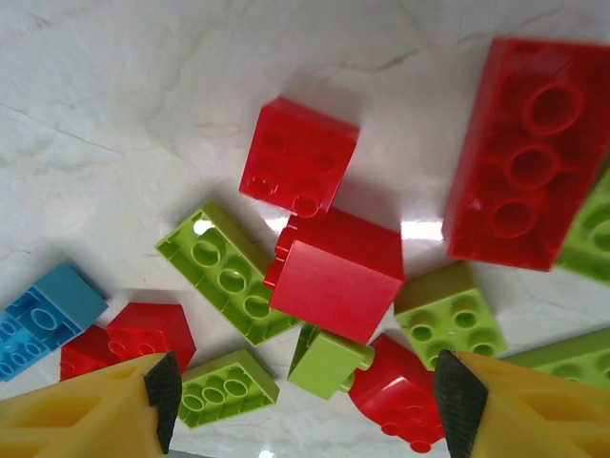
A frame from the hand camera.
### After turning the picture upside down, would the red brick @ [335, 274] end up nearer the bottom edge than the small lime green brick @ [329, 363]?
yes

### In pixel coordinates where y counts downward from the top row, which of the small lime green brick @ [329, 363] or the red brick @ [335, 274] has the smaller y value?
the red brick

